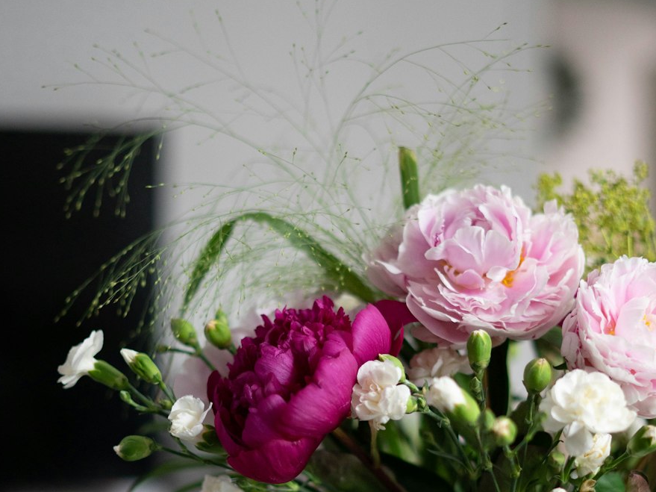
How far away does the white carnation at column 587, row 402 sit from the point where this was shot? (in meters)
0.999 m.

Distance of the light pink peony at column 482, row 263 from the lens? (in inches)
40.9 in.

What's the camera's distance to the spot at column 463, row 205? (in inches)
42.0 in.

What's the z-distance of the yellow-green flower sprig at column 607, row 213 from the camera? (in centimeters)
116.2 cm.

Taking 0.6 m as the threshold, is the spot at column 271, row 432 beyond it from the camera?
Yep.

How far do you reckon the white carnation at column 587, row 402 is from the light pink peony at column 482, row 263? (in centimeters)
10.2 cm.

